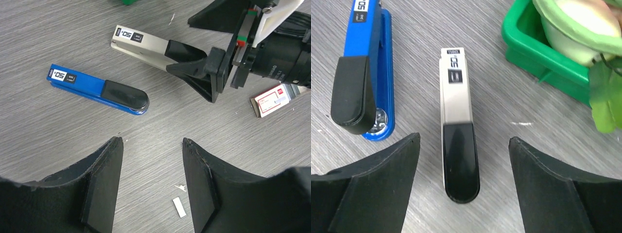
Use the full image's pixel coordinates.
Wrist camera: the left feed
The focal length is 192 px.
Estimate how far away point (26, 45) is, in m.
0.284
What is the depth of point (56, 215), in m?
0.056
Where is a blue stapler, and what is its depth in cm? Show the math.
Position in the image: (97, 90)
Edge pixels: (48, 72), (149, 106)
Size in pixels = √((149 - 48)² + (106 - 72)²) = 107 px
Actual size ≈ 14.5 cm
Distance = focal length · actual size / size in pixels = 192 · 14.5 / 107 = 26.0 cm
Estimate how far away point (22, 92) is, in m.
0.283
